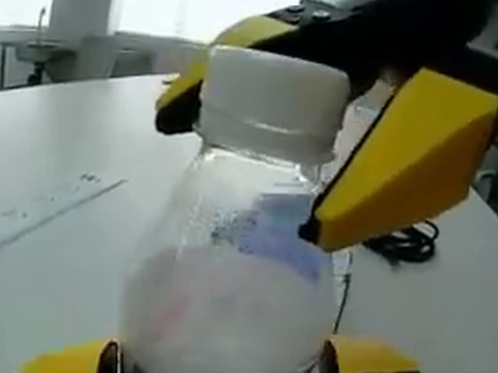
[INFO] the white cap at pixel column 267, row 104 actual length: 28 mm.
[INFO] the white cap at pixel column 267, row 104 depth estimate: 69 mm.
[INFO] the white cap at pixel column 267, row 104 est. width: 19 mm.
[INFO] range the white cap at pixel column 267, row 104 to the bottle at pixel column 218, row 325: 45 mm.
